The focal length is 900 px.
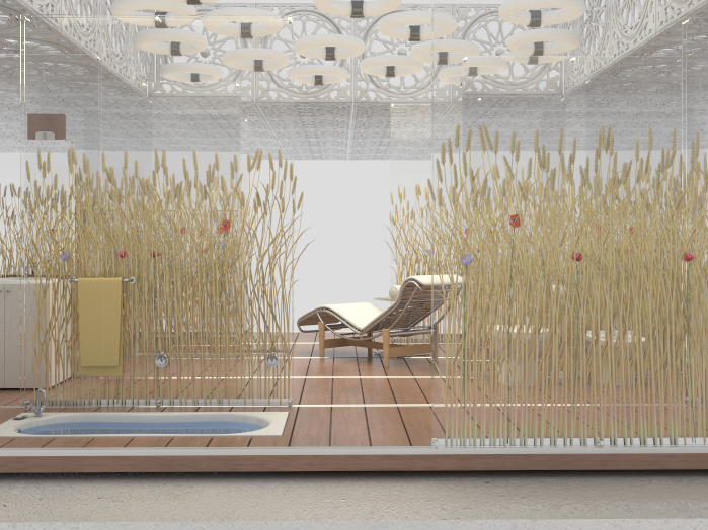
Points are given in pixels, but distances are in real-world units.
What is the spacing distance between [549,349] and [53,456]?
2679 millimetres

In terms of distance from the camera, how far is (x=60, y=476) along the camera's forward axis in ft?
15.9

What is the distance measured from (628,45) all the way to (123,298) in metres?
3.52

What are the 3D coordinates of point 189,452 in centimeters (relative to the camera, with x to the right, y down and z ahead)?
(-87, 99, 477)

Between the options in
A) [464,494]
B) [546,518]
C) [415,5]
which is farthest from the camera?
[415,5]

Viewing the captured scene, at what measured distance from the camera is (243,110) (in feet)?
19.5

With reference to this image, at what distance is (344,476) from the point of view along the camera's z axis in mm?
4852

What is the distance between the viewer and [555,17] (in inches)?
186

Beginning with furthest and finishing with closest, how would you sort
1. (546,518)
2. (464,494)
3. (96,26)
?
1. (96,26)
2. (464,494)
3. (546,518)

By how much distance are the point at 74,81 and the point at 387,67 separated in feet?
16.0

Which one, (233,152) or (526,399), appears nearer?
(526,399)

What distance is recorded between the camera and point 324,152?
16.8 metres

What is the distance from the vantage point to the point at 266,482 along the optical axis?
473 cm

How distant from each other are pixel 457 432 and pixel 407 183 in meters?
5.26

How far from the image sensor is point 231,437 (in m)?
5.07

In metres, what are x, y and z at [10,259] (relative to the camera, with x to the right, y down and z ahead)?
(-2.74, -0.05, 7.18)

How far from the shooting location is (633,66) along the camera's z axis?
15.6 feet

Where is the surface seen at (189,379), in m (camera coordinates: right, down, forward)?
(-1.09, 0.76, 5.99)

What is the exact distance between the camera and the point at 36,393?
564cm

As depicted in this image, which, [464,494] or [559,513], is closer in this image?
[559,513]

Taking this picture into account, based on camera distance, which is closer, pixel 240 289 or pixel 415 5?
pixel 240 289

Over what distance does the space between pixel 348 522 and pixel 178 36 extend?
345 cm

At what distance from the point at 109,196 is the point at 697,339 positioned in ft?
12.3
